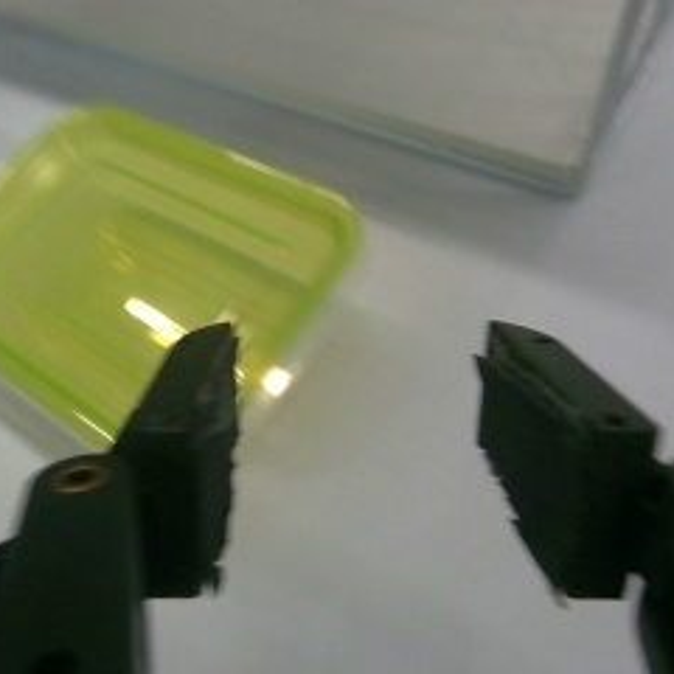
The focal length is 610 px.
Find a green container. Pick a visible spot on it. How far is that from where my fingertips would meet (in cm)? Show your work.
Where the fingertips would meet: at (355, 383), depth ≈ 11.2 cm
Green container: at (122, 265), depth ≈ 26.0 cm
Ahead = object depth - fingertip depth = 26.0 - 11.2 = 14.8 cm
Right of the fingertips ≈ -8.8 cm
Down from the fingertips ≈ -4.0 cm
Total distance = √(ahead² + right² + down²) = √(14.8² + (-8.8)² + (-4.0)²) = 17.7 cm
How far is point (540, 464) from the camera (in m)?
0.08
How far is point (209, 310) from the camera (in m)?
0.24
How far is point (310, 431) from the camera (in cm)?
21.7
